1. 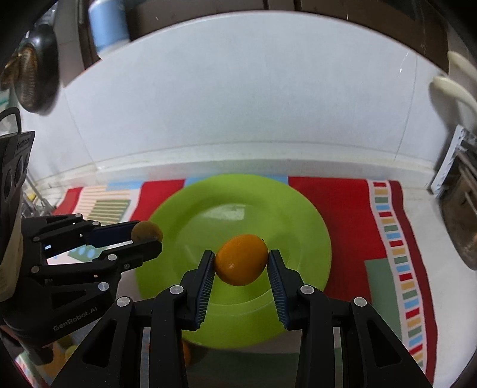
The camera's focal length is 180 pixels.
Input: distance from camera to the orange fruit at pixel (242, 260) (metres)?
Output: 0.103
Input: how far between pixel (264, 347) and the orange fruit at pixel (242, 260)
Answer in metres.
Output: 0.101
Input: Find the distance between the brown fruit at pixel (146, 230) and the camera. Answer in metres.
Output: 0.144
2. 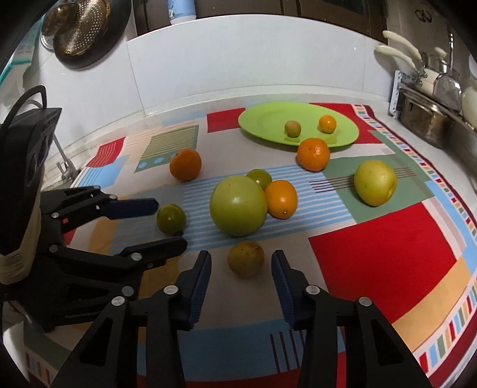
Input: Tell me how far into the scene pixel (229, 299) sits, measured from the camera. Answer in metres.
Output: 0.119
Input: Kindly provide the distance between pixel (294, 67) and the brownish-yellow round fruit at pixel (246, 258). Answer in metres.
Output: 0.428
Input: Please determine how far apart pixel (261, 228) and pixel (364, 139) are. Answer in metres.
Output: 0.279
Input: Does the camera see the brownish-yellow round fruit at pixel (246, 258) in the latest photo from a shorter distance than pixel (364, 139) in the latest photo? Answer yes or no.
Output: Yes
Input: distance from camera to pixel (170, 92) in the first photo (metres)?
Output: 0.200
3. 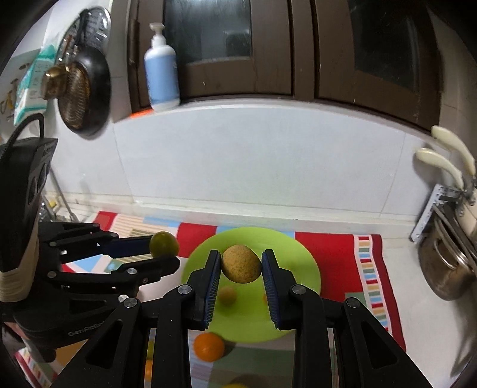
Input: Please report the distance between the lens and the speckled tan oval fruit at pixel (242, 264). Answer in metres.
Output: 0.113
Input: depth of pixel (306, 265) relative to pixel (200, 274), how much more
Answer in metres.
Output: 0.187
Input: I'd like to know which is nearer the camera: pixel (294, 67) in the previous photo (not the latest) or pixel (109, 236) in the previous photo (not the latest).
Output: pixel (109, 236) in the previous photo (not the latest)
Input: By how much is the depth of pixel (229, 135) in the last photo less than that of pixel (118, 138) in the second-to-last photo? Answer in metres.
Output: 0.072
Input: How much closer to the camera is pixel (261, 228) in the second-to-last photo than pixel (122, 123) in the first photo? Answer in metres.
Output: 0.071
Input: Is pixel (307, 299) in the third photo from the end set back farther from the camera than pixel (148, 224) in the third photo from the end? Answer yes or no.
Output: No
